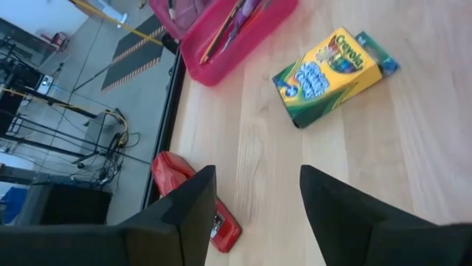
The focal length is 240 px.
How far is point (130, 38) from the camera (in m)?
3.50
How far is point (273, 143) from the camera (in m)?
0.29
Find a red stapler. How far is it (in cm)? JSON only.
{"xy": [228, 231], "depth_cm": 27.3}
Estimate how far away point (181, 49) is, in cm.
45.3
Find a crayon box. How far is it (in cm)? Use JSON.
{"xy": [335, 74], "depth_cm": 24.3}
